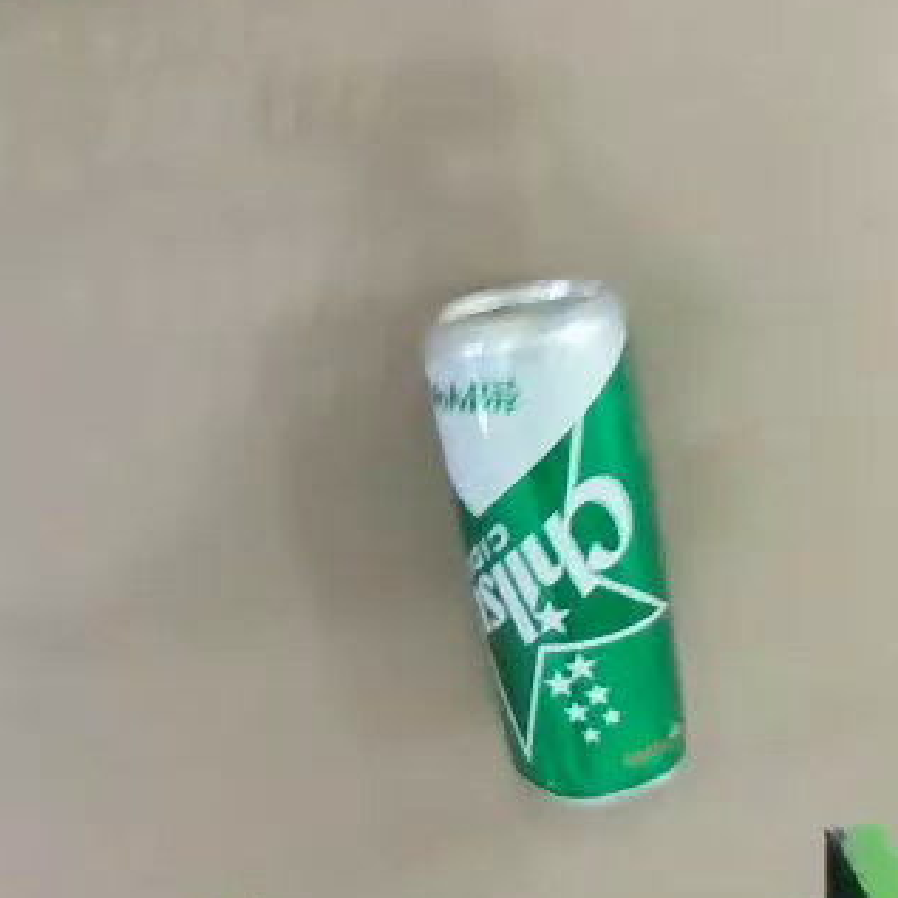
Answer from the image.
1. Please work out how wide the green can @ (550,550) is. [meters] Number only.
0.047
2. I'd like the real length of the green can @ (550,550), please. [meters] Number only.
0.134
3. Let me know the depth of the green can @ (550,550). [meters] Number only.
0.242
